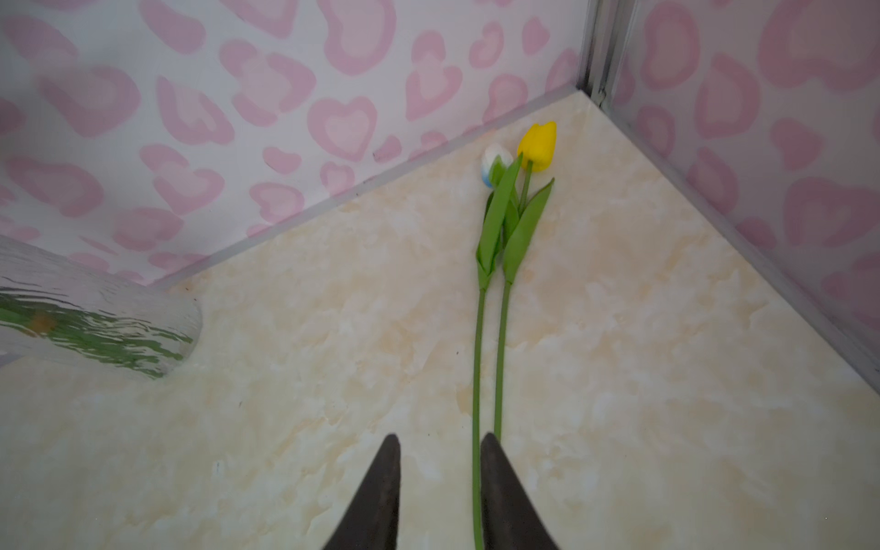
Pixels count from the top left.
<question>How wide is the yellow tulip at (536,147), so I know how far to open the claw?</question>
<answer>It measures about 32 millimetres.</answer>
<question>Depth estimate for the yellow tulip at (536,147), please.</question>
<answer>Looks like 295 millimetres.</answer>
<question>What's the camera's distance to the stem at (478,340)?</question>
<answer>It's roughly 257 millimetres from the lens.</answer>
